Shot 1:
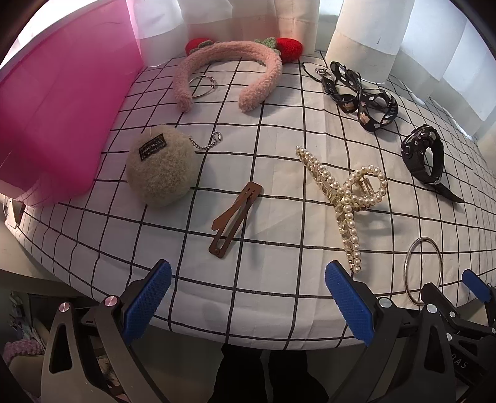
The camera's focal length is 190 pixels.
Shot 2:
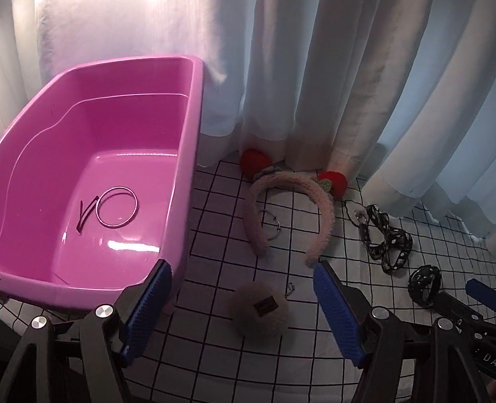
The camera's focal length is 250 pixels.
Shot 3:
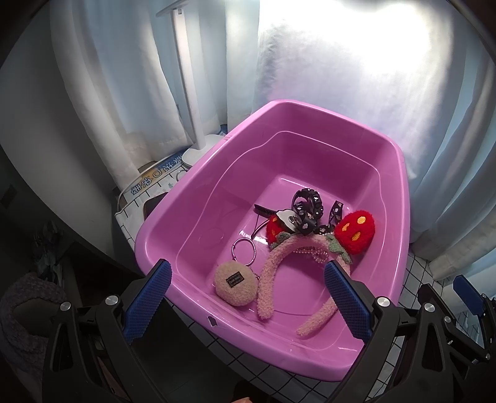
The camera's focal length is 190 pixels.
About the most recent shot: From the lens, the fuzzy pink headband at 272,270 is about 12.0 inches away.
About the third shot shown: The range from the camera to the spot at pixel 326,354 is 5.2 inches.
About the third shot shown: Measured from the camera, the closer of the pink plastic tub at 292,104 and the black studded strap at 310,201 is the pink plastic tub.
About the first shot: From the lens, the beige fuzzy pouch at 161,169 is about 5.2 inches away.
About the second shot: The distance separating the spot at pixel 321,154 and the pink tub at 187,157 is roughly 12.4 inches.
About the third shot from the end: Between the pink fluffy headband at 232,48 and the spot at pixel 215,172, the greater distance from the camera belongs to the pink fluffy headband at 232,48.
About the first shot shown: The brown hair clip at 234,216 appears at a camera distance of 6.0 inches.
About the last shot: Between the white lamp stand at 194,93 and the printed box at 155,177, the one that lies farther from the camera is the printed box.
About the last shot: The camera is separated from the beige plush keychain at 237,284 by 10.6 inches.
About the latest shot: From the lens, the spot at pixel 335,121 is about 11.2 inches away.
